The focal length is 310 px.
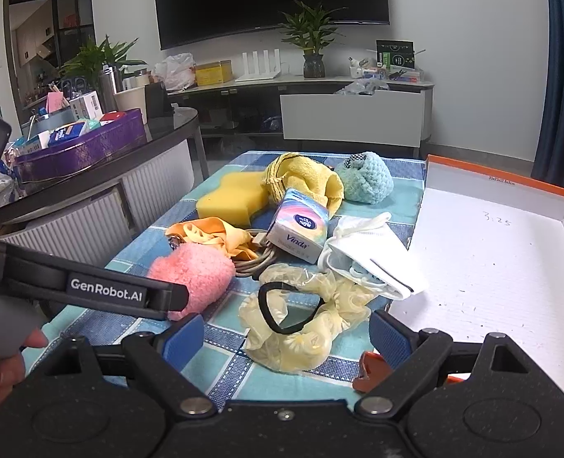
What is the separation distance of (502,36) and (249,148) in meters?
1.52

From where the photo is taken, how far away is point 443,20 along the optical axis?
1112mm

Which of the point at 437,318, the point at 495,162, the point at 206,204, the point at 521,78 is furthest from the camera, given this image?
the point at 495,162

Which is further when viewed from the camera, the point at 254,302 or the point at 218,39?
the point at 218,39

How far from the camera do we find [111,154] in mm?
502

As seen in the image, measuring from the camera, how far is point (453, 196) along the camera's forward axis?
358mm

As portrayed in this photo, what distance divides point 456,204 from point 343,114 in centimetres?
92.5

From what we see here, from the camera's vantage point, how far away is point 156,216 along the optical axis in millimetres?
668

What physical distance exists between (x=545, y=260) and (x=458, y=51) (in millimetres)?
1446

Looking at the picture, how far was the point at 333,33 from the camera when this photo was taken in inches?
49.50

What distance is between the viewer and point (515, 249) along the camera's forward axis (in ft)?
0.84

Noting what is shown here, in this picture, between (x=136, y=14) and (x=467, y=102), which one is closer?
(x=467, y=102)

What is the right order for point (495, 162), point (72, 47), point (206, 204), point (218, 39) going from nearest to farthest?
point (206, 204) → point (495, 162) → point (218, 39) → point (72, 47)

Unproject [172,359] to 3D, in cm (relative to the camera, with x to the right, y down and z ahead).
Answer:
(-3.8, 4.4, 9.4)

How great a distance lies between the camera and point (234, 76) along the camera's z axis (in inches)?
63.33

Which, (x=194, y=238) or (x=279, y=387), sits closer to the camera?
(x=279, y=387)

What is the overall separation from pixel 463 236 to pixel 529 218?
0.414 feet

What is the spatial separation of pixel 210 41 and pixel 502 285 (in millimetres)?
1865

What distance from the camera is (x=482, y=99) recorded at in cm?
125.4

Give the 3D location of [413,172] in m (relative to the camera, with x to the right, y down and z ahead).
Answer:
(0.202, -0.089, 0.444)

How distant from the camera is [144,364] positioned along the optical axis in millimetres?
70

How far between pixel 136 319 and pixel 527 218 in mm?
443

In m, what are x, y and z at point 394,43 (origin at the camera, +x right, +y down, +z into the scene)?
(0.533, -0.897, 1.225)
